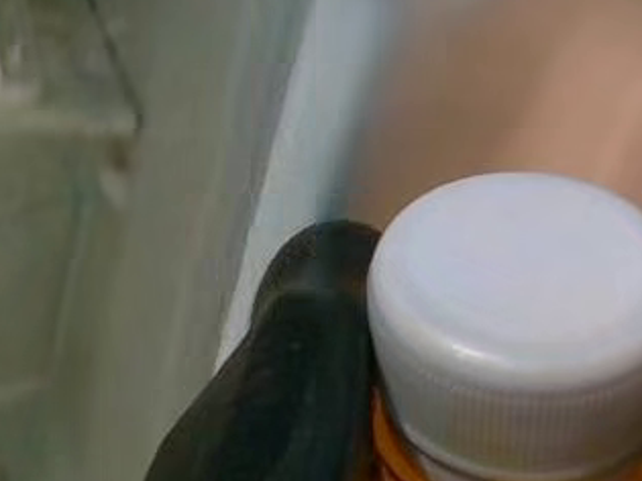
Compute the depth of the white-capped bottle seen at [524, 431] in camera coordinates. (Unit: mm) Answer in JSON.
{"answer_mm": 65}
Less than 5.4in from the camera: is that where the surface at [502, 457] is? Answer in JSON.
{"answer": true}
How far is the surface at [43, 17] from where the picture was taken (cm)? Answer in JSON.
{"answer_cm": 29}
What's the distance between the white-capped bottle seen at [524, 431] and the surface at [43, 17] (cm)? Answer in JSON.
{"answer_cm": 27}
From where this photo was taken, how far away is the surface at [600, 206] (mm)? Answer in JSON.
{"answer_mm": 75}
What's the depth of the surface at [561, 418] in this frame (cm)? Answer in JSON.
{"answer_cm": 6}
